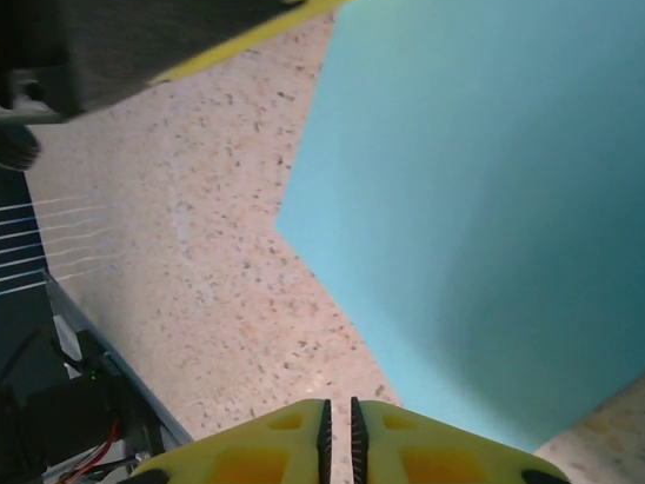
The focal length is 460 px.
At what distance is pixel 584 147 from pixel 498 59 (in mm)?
22

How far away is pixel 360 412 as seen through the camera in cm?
8.1

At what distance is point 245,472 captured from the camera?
0.229 feet

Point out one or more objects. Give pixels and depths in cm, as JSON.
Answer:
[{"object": "paper", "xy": [522, 176], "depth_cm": 8.3}]

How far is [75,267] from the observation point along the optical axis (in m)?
0.456

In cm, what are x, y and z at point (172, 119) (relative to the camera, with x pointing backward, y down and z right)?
(-19.5, -5.1, -6.3)

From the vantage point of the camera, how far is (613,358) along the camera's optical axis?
0.254 feet

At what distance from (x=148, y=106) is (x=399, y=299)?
6.18 inches

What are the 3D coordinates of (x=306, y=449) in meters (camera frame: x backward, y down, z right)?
(-0.067, 0.031, -0.002)

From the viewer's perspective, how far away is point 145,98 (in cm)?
21.3

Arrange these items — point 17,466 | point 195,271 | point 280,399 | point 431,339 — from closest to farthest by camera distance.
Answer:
point 431,339, point 280,399, point 195,271, point 17,466

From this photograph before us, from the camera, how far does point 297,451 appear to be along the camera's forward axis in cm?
6.6

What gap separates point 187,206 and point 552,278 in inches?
6.26

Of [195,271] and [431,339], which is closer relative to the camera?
[431,339]

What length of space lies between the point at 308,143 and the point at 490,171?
0.184 feet

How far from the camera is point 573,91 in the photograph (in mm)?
73

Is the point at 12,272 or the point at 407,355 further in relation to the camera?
the point at 12,272

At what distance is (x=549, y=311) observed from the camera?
85 millimetres
